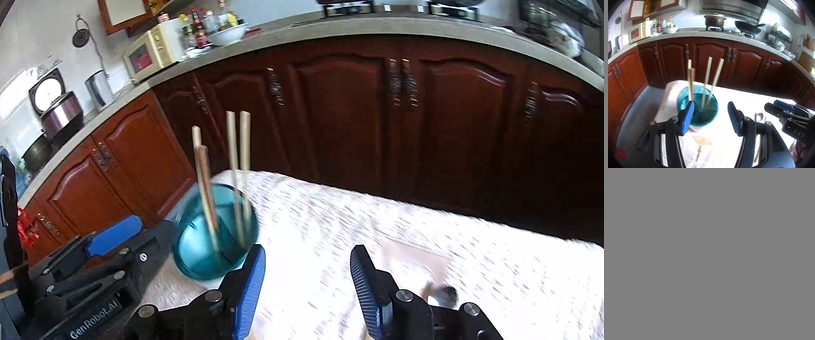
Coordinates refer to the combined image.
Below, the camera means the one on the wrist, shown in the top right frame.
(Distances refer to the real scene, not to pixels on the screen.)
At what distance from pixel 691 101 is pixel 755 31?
0.940 meters

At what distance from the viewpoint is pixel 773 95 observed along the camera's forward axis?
0.928m

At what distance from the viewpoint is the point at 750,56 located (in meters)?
0.663

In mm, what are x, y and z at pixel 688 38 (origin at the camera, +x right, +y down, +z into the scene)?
(-199, -417, 614)

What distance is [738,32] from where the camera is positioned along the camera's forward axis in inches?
37.89

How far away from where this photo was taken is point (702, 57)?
2.393 ft

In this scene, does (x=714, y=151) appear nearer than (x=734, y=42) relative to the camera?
Yes

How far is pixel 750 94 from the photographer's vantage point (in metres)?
0.362

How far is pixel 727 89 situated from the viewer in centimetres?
37.2

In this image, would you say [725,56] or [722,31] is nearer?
[725,56]

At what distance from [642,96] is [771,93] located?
1.978 metres

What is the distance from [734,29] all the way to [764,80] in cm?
84.4

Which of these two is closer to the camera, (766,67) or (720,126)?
(720,126)

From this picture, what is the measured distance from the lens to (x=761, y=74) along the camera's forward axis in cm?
76.6

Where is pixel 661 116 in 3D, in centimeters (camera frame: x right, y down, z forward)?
(-21.1, 13.8, 27.4)

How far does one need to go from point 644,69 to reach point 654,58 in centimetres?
35.2

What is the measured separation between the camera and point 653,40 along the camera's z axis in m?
0.599
